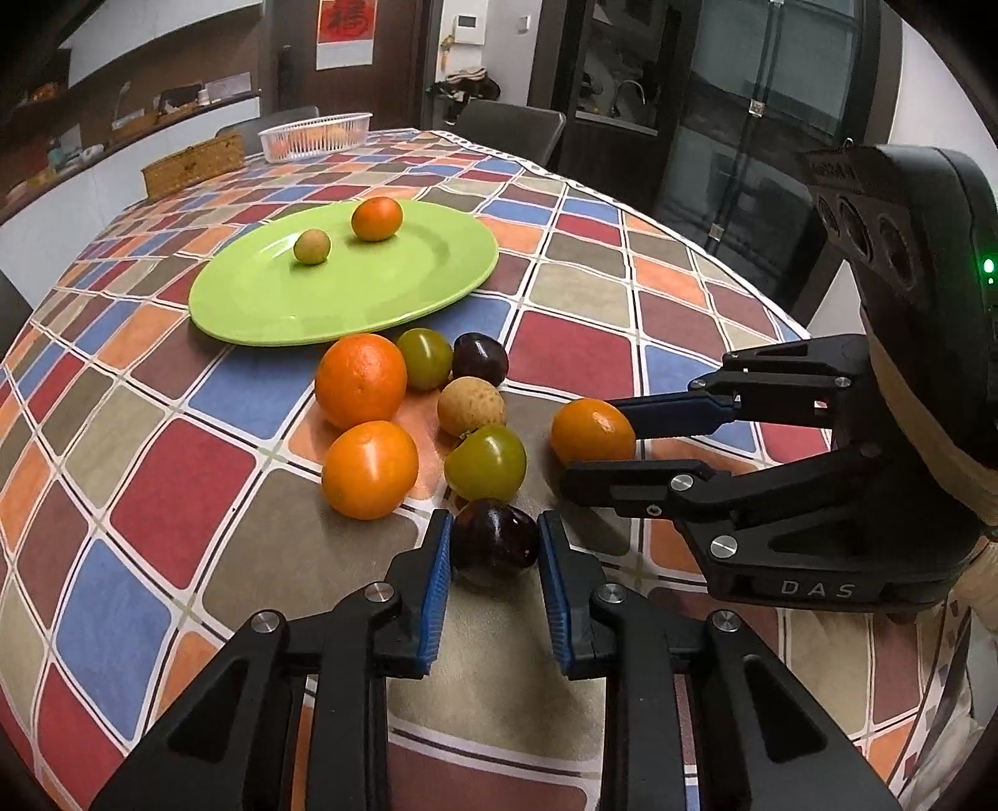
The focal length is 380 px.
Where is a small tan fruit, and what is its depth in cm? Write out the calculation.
Location: (469, 403)
Endpoints: (437, 413), (500, 395)
Size in pixels = √((500 − 437)² + (413 − 395)²) = 66 px
Physical size ≈ 2.5 cm
Distance from the camera = focal length × physical size / size in pixels = 380 × 2.5 / 66 = 14.4 cm
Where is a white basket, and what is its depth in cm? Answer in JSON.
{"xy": [334, 133], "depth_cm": 55.3}
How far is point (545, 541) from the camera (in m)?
0.104
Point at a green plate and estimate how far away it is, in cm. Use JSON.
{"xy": [254, 297], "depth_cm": 20.5}
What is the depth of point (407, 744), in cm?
8.2
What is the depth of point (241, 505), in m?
0.125
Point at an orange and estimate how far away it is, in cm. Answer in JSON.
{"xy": [372, 463], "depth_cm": 11.7}
